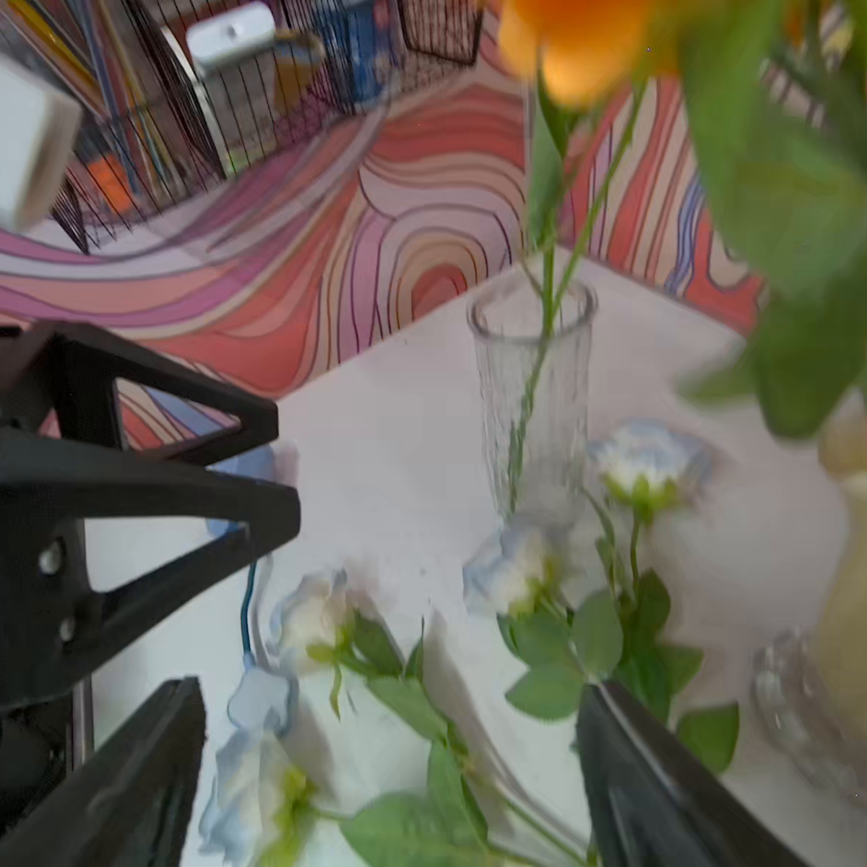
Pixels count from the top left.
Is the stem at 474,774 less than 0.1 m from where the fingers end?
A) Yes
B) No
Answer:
B
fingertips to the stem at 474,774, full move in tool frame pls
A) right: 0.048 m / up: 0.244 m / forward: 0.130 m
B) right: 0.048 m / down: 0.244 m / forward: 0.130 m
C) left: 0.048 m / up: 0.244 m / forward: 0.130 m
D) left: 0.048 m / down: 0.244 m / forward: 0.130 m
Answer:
B
